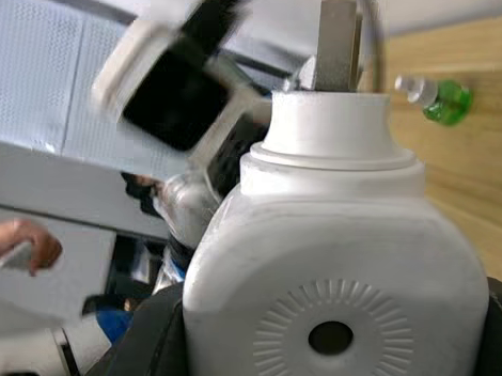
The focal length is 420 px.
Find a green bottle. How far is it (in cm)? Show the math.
Location: (444, 100)
Opposite edges: (396, 82), (468, 110)
Apparent span = √((468 − 396)² + (110 − 82)²) = 77 px
Real span ≈ 8.1 cm
Distance from the camera = focal length × real span ÷ apparent span = 420 × 8.1 ÷ 77 = 44.2 cm
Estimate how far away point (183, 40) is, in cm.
17.3
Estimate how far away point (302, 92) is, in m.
0.075
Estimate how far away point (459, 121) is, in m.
0.434
